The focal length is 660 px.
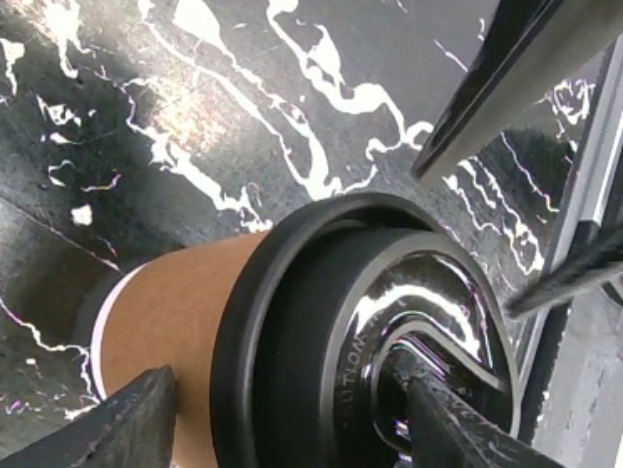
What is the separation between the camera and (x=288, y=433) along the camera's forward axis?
12.3 centimetres

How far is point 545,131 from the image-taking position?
1.306 ft

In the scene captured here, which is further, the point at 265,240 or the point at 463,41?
the point at 463,41

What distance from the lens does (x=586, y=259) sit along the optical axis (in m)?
0.146

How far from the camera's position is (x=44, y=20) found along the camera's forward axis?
19.5 centimetres

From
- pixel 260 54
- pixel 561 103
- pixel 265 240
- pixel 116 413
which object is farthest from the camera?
pixel 561 103

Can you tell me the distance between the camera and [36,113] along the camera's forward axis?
192 millimetres

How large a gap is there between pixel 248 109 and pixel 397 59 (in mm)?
92

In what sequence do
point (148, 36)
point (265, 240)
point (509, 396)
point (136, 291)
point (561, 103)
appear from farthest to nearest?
point (561, 103), point (148, 36), point (136, 291), point (509, 396), point (265, 240)

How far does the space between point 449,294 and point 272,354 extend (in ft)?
0.161

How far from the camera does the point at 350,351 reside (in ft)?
0.424

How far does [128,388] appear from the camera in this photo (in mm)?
125

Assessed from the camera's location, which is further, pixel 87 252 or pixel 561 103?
pixel 561 103

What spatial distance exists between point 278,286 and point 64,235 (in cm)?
9.2

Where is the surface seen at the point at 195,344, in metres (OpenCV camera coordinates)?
(-0.026, 0.024, 0.141)

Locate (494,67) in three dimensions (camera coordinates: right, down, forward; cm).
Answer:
(4.1, -3.7, 15.1)

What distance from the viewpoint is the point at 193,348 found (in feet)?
0.464

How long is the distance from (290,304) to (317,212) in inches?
0.88

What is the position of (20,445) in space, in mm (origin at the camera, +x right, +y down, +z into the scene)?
(-85, 61, 183)

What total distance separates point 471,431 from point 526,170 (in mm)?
303

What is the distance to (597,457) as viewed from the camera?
17.17 inches

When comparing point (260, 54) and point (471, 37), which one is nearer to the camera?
point (260, 54)

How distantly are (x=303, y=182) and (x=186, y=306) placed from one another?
11.9cm
